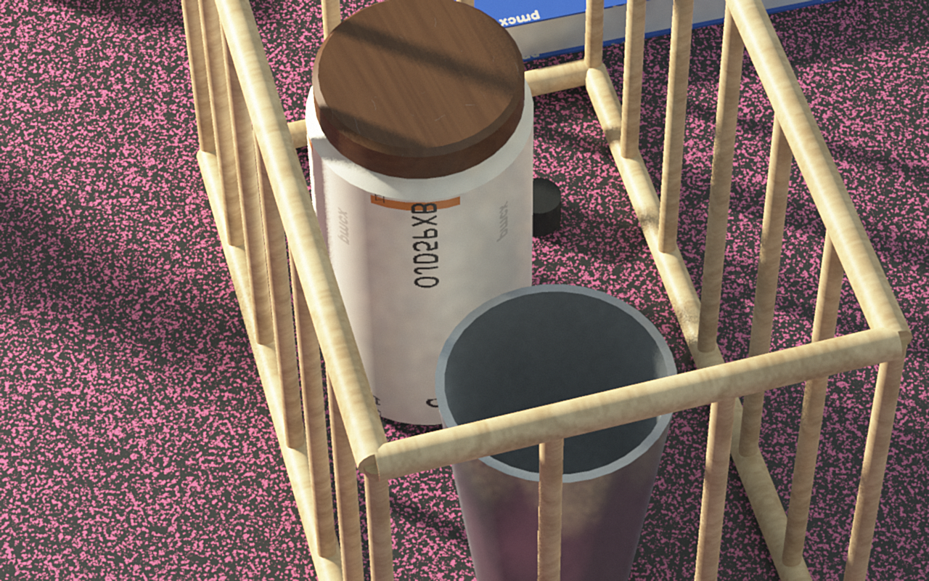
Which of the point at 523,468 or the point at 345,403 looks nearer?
the point at 345,403

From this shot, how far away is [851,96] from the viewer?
1.171 metres

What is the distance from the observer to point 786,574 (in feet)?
3.380

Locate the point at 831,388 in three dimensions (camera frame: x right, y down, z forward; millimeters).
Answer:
(131, 35, 1088)

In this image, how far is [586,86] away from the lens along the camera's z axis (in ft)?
3.826

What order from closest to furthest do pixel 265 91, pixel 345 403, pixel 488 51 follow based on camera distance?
1. pixel 345 403
2. pixel 265 91
3. pixel 488 51

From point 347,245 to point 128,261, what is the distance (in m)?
0.148

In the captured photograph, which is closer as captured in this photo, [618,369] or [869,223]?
[618,369]

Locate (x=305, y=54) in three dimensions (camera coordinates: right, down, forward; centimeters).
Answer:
(-6.2, -9.2, 118.7)

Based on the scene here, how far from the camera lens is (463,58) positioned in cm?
98.1

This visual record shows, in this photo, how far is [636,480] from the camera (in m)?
0.957

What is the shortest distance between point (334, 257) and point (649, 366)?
0.117 meters

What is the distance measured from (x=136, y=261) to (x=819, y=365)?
0.357 meters

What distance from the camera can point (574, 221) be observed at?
113.5 centimetres

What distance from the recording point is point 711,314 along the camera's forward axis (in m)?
1.066

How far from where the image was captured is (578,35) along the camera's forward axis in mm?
1181

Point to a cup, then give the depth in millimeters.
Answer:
(541, 369), 1007 millimeters

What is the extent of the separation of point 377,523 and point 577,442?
0.193 m
